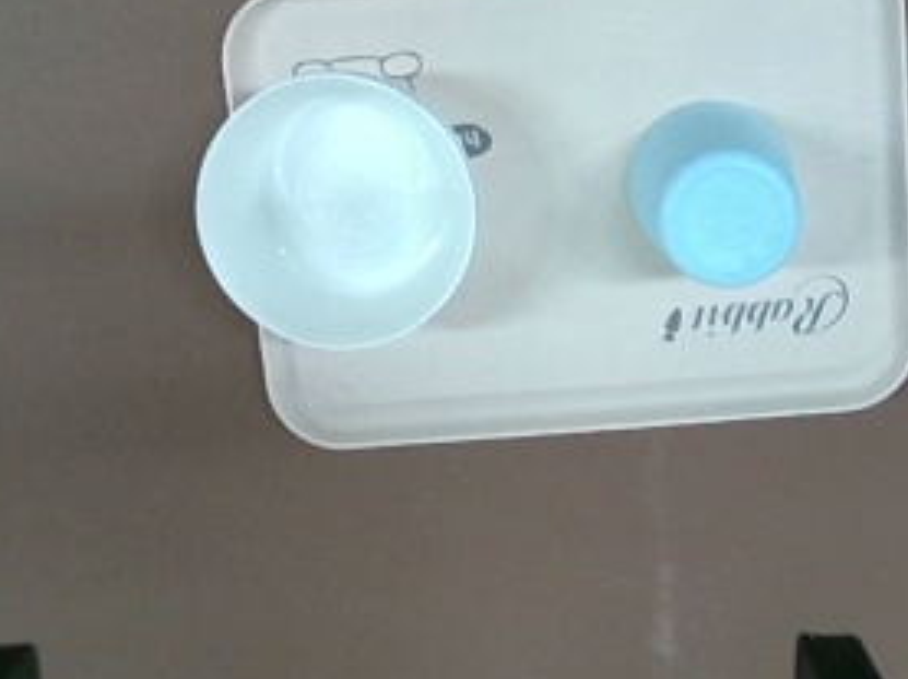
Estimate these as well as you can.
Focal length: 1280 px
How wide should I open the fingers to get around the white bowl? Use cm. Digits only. 11.8
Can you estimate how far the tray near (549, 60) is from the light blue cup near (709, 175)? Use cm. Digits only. 11.5
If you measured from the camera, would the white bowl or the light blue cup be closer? light blue cup
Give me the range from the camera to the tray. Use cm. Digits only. 57.8
